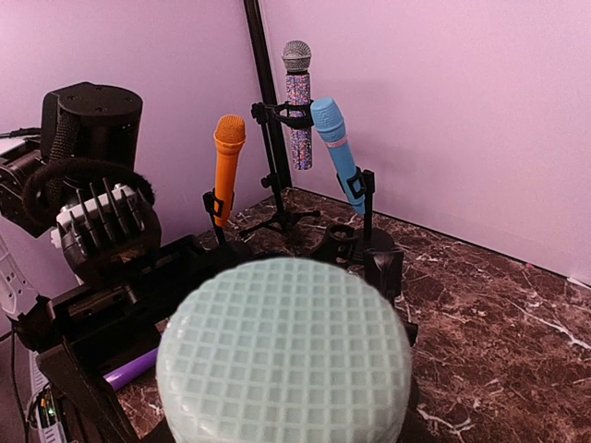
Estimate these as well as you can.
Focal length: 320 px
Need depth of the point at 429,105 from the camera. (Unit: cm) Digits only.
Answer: 55.1
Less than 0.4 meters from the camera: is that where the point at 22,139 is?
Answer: Yep.
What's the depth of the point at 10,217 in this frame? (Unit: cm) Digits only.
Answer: 19.1
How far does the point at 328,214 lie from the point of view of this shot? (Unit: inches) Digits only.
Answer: 30.8
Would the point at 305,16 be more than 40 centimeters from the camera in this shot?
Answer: Yep.
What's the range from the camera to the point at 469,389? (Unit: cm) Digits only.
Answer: 32.7
